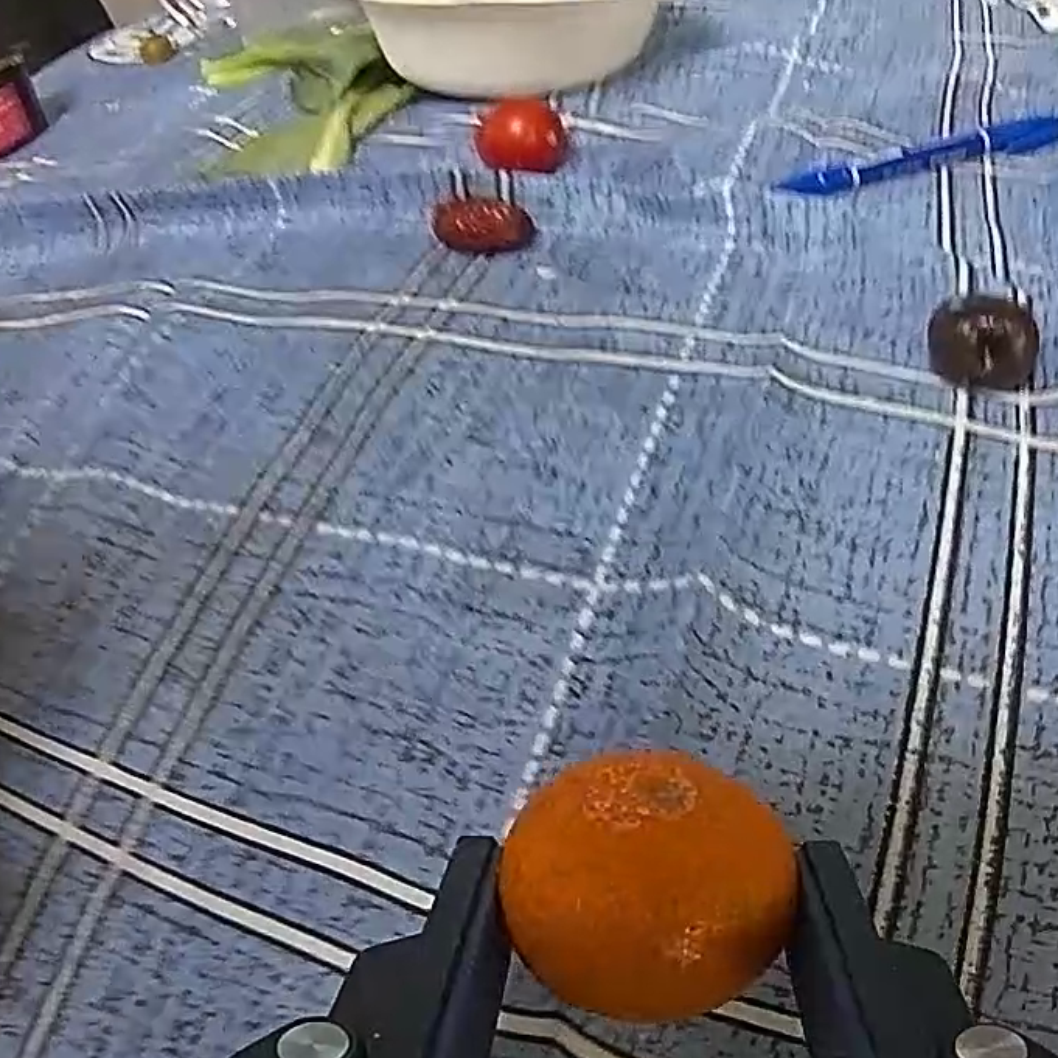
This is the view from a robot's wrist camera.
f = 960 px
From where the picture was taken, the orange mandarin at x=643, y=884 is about 4.0 in away.
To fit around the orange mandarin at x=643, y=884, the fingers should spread 1.4 in.
